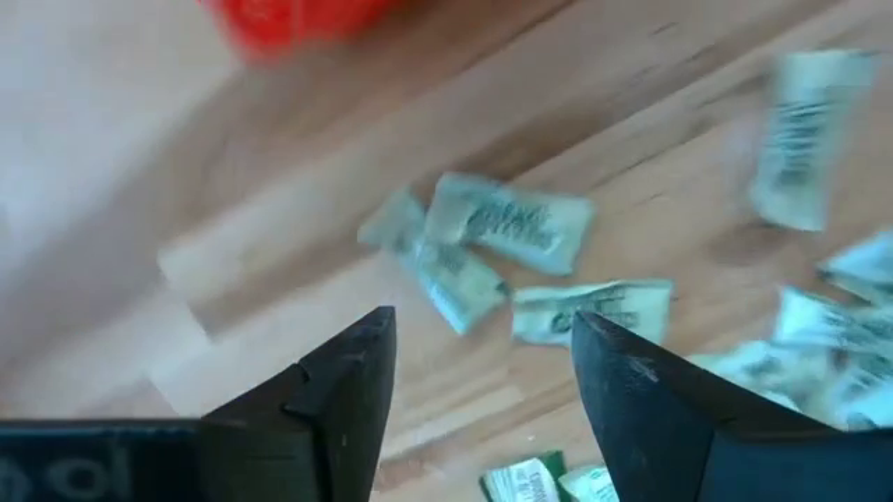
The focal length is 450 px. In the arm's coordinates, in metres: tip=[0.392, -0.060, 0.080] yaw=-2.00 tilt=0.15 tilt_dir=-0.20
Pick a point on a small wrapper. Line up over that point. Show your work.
Small wrapper: at (528, 223)
Going straight down, the gripper lands at: (482, 264)
Offset right in the picture ≈ 0.018 m
Offset up in the picture ≈ 0.017 m
Picture right, in the arm's axes = (cos(yaw), sin(yaw)) = (cos(-2.00), sin(-2.00)) = (-0.416, -0.909)
Picture up, in the arm's axes = (-sin(yaw), cos(yaw)) = (0.909, -0.416)
Move = offset right * picture right + offset up * picture up = 0.018 * (-0.416, -0.909) + 0.017 * (0.909, -0.416) = (0.008, -0.023) m
Target = tip + move = (0.392, -0.060) + (0.008, -0.023) = (0.400, -0.083) m
Length of the move = sqrt(0.008^2 + (-0.023)^2) = 0.024 m
Lined up before the move (within 0.02 m)? 0.024 >= 0.02, so no
